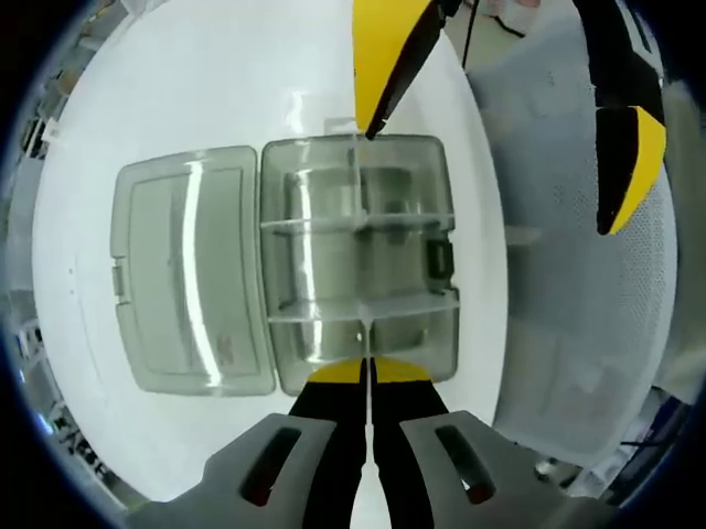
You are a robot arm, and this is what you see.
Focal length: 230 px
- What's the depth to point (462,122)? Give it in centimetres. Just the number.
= 18.9
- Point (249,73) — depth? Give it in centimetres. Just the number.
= 16.8
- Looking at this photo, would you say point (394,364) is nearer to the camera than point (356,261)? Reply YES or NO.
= YES
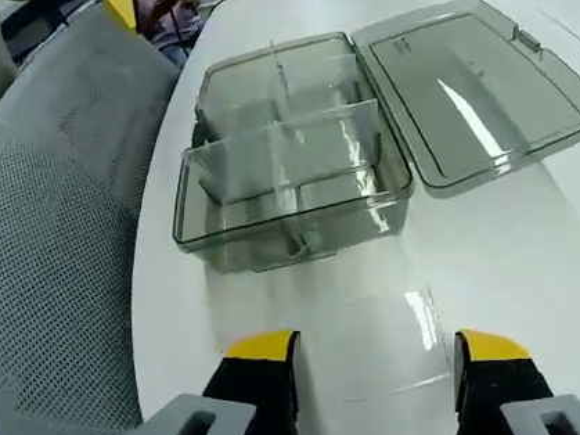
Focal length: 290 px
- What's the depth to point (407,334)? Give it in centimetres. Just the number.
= 12.8
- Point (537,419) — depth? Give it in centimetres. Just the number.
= 3.5
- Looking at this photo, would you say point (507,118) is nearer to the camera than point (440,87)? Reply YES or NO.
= YES
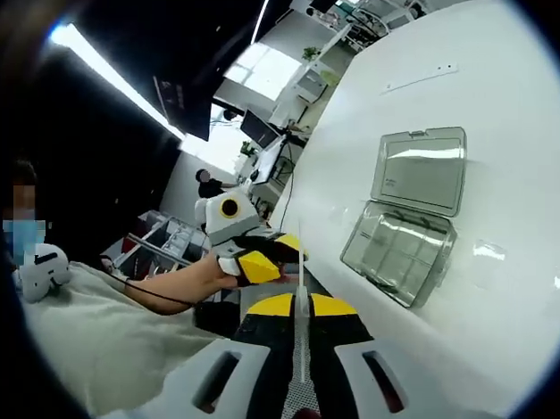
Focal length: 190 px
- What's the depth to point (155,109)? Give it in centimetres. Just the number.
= 185.5
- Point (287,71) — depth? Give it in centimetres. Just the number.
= 401.5
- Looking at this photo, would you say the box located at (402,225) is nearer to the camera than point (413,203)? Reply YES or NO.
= NO
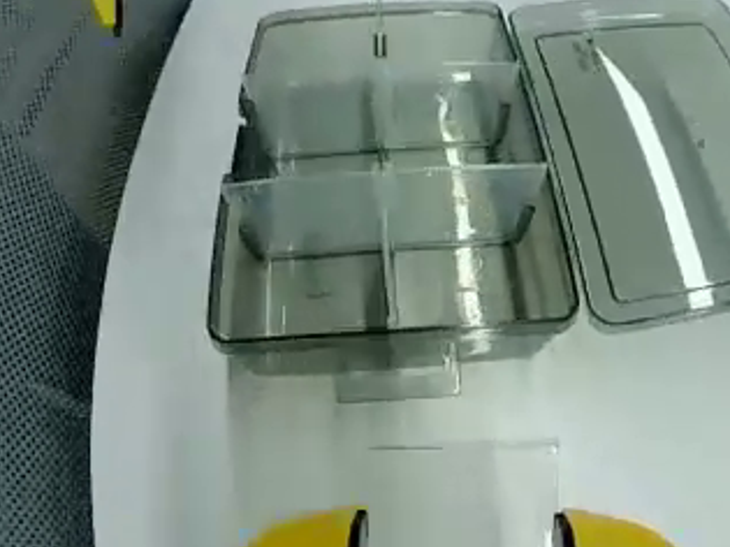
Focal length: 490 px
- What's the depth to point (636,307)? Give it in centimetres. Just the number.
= 14.3
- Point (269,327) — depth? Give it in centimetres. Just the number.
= 19.5
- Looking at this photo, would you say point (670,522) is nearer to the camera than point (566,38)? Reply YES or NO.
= YES
